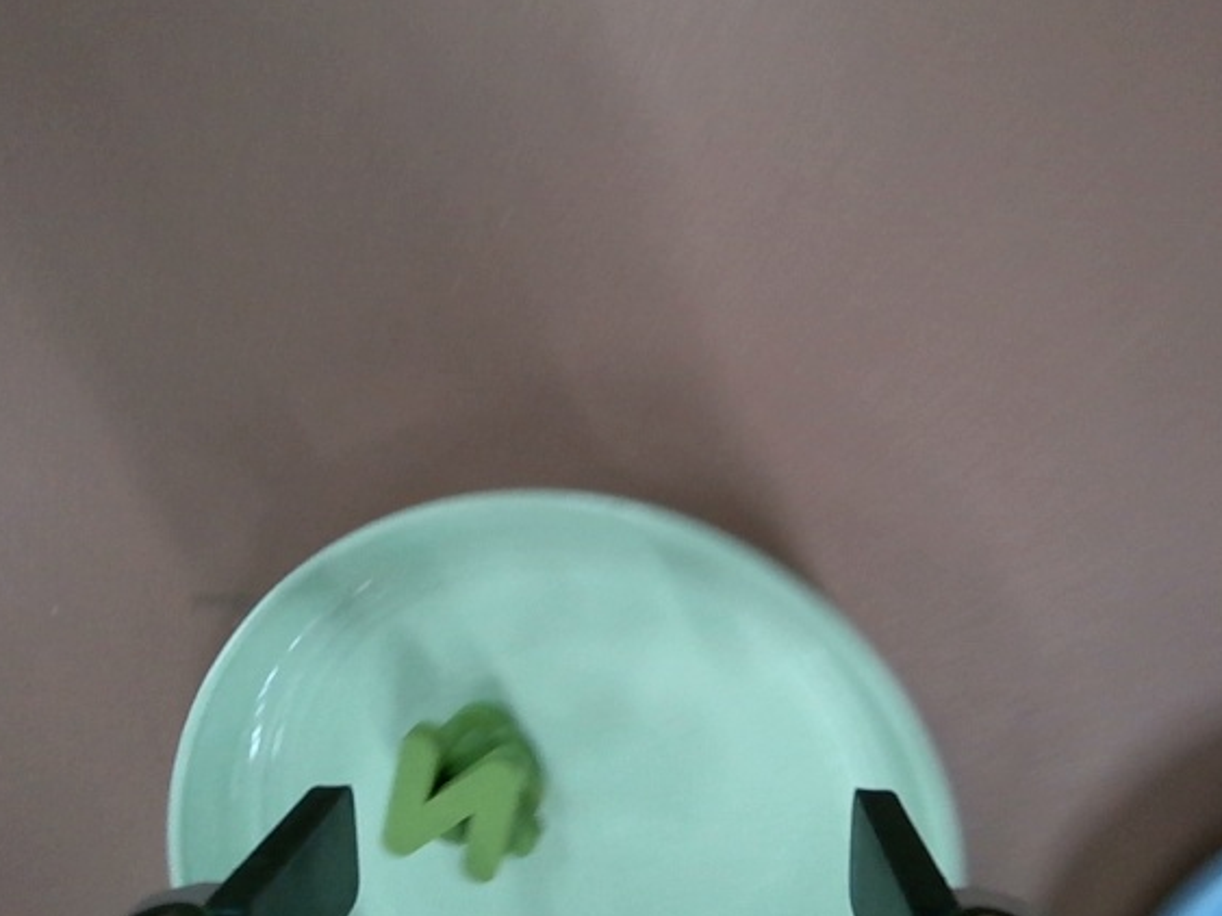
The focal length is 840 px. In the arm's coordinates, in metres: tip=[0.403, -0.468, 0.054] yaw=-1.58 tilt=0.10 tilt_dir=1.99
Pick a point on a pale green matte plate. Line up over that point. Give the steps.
Pale green matte plate: pixel (708, 717)
Going straight down, the gripper lands at: (637, 730)
Error right in the picture ~ 0.019 m
Error up in the picture ~ 0.004 m
Picture right, in the arm's axes = (cos(yaw), sin(yaw)) = (cos(-1.58), sin(-1.58)) = (-0.009, -1.000)
Picture up, in the arm's axes = (-sin(yaw), cos(yaw)) = (1.000, -0.009)
Move = error right * picture right + error up * picture up = 0.019 * (-0.009, -1.000) + 0.004 * (1.000, -0.009) = (0.004, -0.019) m
Goal = tip + move = (0.403, -0.468) + (0.004, -0.019) = (0.407, -0.487) m
Distance to move = sqrt(0.004**2 + (-0.019)**2) = 0.019 m
Lined up to begin with (within 0.02 m)? 0.019 < 0.02, so yes
